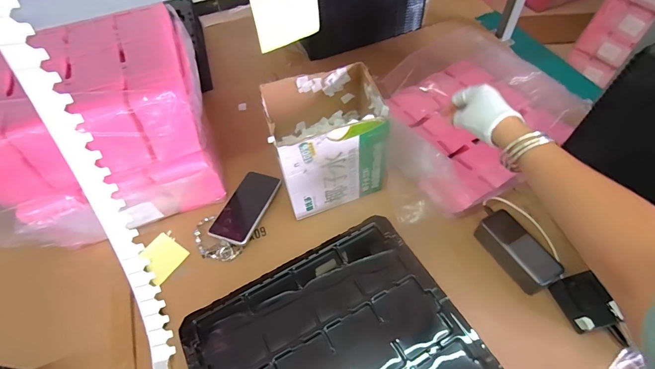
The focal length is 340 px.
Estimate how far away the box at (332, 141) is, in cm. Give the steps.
Endpoints: (301, 74), (347, 202)
Actual size ≈ 24.6 cm
Size in pixels = √((347 - 301)² + (202 - 74)²) = 136 px
Depth = focal length × actual size / size in pixels = 340 × 24.6 / 136 = 61.5 cm
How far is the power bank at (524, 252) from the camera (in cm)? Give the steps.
Endpoints: (482, 219), (549, 285)
Actual size ≈ 15.7 cm
Size in pixels = √((549 - 482)² + (285 - 219)²) = 94 px
Depth = focal length × actual size / size in pixels = 340 × 15.7 / 94 = 56.8 cm
